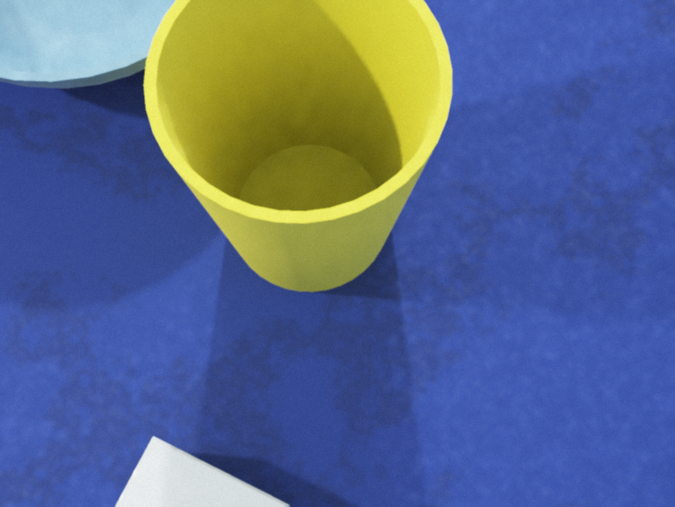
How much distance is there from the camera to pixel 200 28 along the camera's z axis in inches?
11.73

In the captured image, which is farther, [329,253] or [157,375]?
[157,375]

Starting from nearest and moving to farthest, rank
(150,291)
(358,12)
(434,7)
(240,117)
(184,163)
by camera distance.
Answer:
(184,163) < (358,12) < (240,117) < (150,291) < (434,7)

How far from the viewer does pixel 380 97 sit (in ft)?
1.097

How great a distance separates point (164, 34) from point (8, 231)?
4.93 inches

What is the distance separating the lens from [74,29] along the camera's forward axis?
0.395 metres

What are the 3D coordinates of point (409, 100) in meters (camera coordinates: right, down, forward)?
(0.021, -0.044, 0.314)

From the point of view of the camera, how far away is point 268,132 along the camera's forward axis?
1.202 ft

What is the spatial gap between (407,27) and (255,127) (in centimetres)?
8.1

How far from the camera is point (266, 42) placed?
323mm

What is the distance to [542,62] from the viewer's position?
0.395 m

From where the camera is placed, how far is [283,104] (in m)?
0.355

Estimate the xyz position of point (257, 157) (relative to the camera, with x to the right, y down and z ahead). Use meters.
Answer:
(-0.027, -0.033, 0.375)

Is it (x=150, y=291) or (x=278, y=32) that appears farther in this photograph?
(x=150, y=291)

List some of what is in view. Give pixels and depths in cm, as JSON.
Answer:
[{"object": "cup", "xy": [299, 123], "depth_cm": 36.8}]

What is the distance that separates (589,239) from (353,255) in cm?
9.5

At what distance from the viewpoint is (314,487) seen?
349 millimetres

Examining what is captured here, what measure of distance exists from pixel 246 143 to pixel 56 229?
2.90 inches
